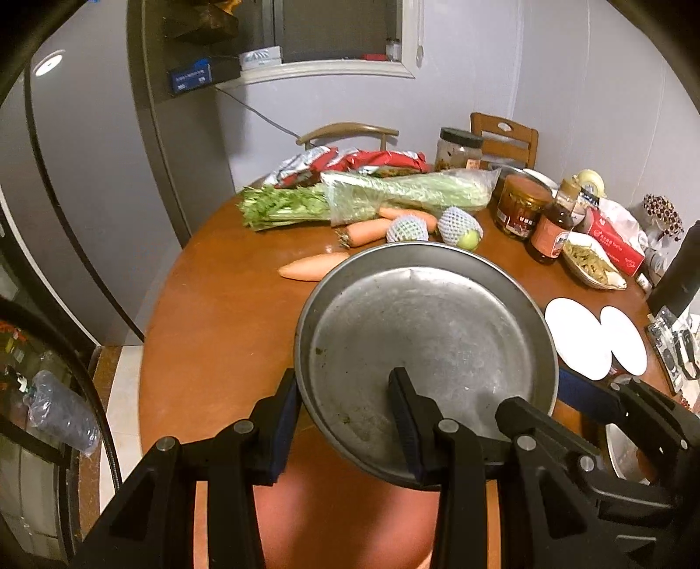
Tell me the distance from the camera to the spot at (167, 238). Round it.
around 26in
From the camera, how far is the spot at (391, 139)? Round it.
around 46in
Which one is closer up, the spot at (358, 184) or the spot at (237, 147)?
the spot at (358, 184)
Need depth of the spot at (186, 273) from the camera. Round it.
around 13in
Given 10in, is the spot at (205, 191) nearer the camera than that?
no
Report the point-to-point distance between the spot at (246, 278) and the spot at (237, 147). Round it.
around 44in
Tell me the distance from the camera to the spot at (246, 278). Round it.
around 13in
